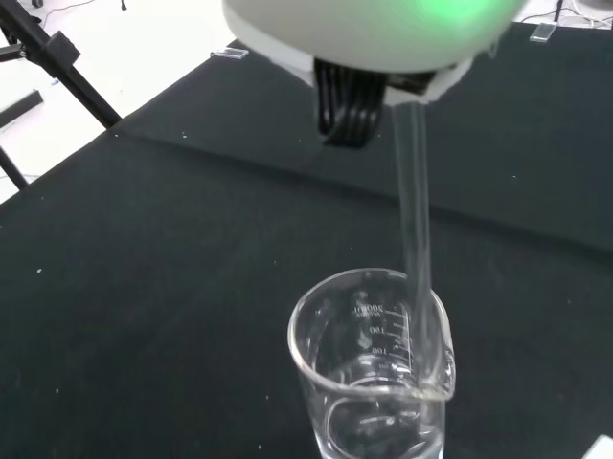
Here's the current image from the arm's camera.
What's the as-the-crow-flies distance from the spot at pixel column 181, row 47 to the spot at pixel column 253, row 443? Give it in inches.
99.2 in
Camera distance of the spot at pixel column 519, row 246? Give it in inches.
Depth: 15.8 in.
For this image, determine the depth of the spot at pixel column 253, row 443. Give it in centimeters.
That's 32.0 cm.
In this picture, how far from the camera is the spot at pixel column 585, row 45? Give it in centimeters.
59.3 cm, roughly.
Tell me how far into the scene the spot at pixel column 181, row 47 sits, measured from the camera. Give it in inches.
About 102.4 in.
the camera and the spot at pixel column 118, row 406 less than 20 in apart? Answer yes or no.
yes
